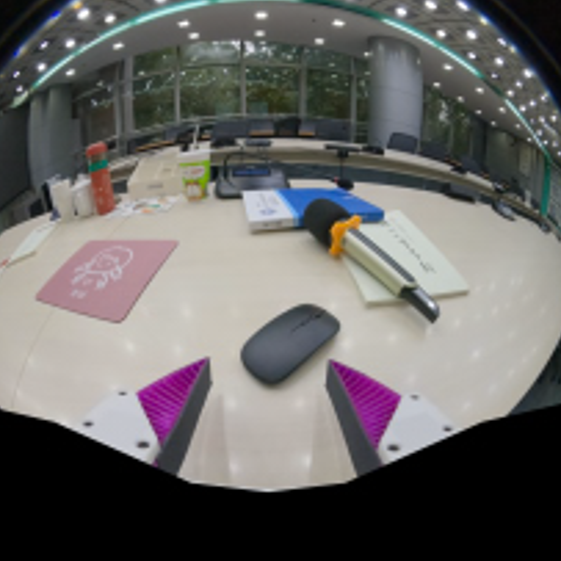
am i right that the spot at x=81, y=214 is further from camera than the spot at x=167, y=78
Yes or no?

No

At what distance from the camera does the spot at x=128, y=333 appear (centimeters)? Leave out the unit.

24.3

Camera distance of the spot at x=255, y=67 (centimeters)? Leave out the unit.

355.2

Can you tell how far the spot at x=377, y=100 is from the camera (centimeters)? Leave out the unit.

296.4

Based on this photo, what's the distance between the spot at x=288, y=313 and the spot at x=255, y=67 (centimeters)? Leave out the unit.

560.6

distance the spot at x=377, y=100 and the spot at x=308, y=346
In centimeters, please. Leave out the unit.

442.8

